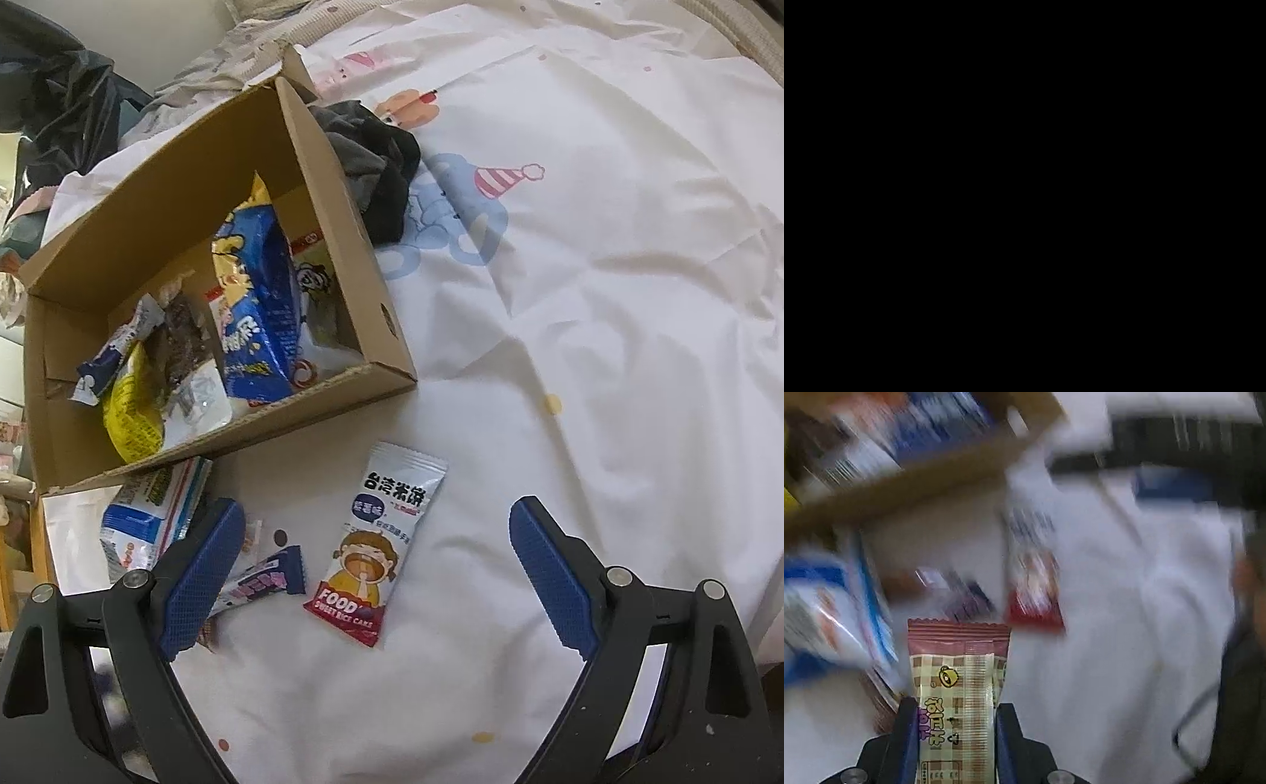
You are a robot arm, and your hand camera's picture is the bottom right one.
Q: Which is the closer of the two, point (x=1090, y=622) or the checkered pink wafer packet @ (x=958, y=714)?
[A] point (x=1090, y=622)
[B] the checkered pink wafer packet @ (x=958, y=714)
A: B
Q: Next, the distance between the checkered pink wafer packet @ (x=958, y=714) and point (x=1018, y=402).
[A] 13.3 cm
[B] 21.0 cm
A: B
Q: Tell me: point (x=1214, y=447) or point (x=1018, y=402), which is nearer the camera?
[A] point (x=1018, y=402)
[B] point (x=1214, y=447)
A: B
